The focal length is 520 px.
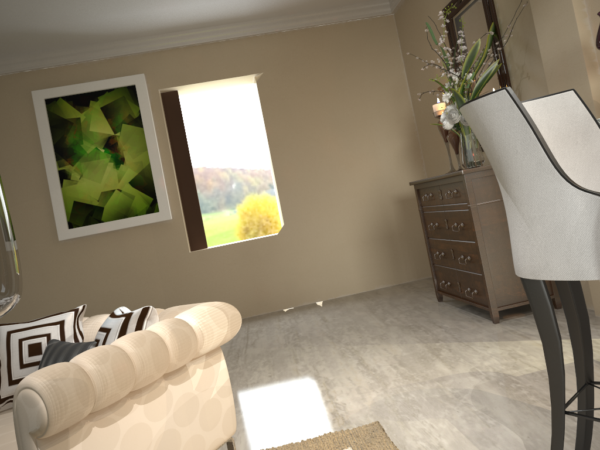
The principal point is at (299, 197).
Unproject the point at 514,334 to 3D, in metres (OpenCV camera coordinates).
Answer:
(1.01, 0.65, 2.44)

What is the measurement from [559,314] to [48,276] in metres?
3.55

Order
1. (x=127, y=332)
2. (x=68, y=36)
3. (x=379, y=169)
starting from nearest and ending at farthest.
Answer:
(x=127, y=332) < (x=68, y=36) < (x=379, y=169)

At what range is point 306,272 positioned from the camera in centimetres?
426

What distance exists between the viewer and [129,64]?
4169 millimetres

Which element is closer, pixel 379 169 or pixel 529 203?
pixel 529 203

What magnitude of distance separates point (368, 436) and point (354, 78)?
324cm

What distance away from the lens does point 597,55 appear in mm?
2227

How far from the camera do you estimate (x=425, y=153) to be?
14.2ft

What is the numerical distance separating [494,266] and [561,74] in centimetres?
99

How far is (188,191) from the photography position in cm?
428

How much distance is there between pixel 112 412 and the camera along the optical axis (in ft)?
3.84

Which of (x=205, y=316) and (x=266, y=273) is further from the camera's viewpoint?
(x=266, y=273)

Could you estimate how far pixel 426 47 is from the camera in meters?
3.93

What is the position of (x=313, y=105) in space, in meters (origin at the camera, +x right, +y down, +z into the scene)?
(0.11, -0.77, 4.33)

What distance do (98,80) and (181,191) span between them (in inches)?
43.1

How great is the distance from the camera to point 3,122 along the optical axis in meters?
4.03

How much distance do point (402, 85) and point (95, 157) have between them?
258 centimetres

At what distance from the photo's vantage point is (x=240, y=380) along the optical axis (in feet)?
8.41

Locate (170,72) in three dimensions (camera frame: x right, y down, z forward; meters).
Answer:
(-1.05, -1.01, 4.20)

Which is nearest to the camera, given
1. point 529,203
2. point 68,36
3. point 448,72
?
point 529,203

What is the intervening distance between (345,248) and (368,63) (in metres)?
1.57
